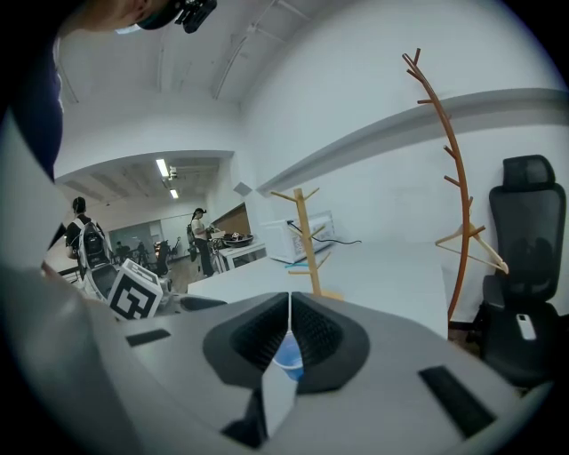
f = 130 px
Query: Which has the lower depth value, pixel (261, 206) or pixel (263, 283)?
Result: Going with pixel (263, 283).
Query: Which object, pixel (221, 196) or pixel (404, 205), has more distance to the camera?
Result: Pixel (221, 196).
Query: Give the depth of pixel (289, 241) relative to the camera.
Result: The camera is 71.7 cm from pixel (289, 241).
Query: Please determine how far apart pixel (359, 295) and pixel (292, 136) are.
Result: The distance is about 135.2 cm.
